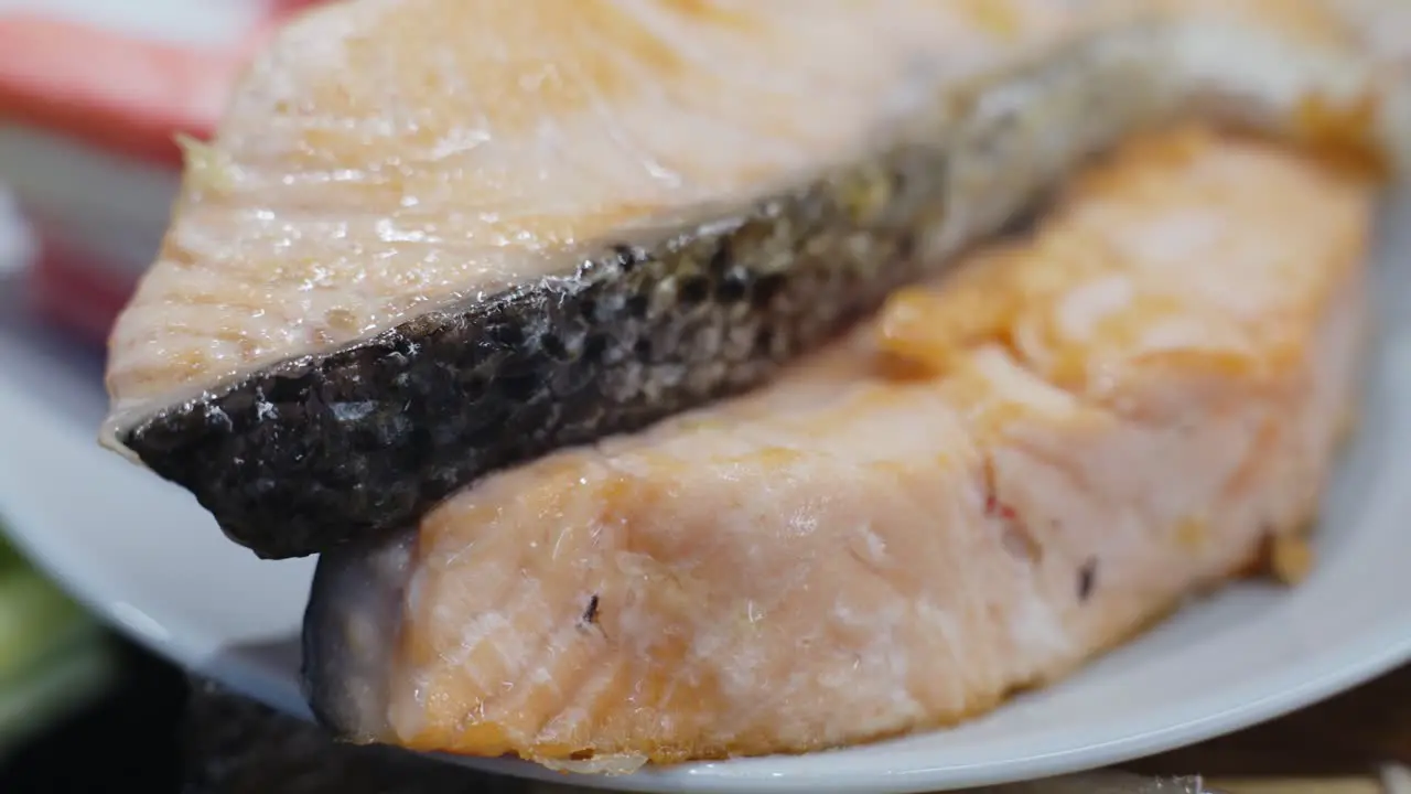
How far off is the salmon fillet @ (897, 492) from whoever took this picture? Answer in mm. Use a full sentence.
Relative to the camera, the salmon fillet @ (897, 492) sits at a depth of 153mm.
